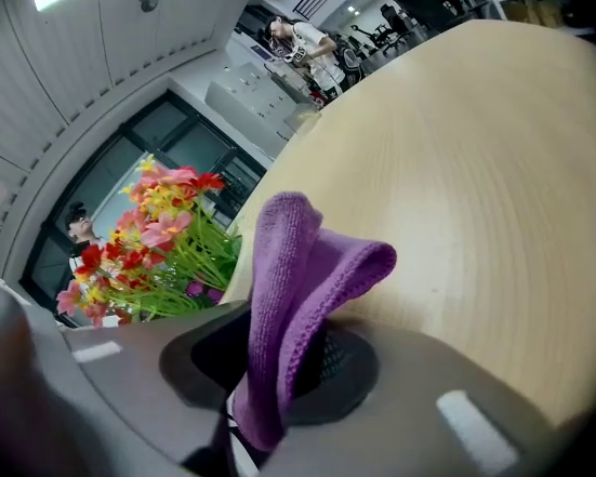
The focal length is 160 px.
### How far does the spot at (277, 105) lie from the point of view of this shot?
About 1.90 m

### Am I right that the spot at (418, 268) is closer to the camera than the spot at (391, 222), or not?
Yes

### Which sits closer to the camera, the spot at (304, 101) or the spot at (204, 114), in this frame?
The spot at (204, 114)

### For my depth test, please say which of the spot at (414, 186) and the spot at (315, 88) is the farther object.
The spot at (315, 88)

### What's the length of the vector from the spot at (277, 105) to the spot at (418, 268)?
About 2.66 m

### distance from the spot at (204, 114) to the spot at (414, 186)?
About 2.94 m

